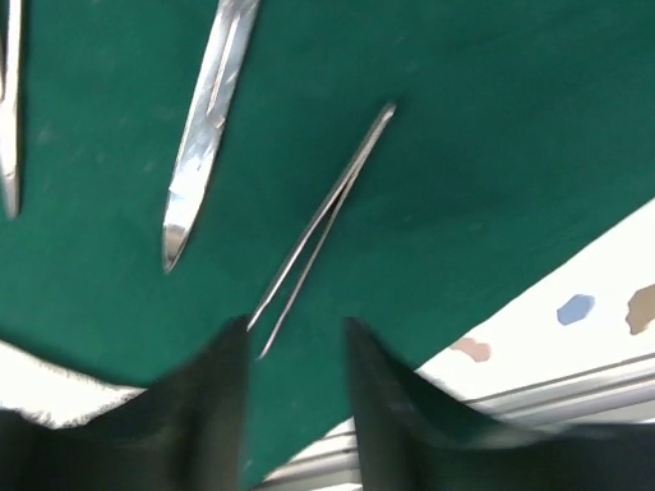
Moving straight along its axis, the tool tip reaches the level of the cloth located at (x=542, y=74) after 47 mm.
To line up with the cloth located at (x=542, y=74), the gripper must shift right.
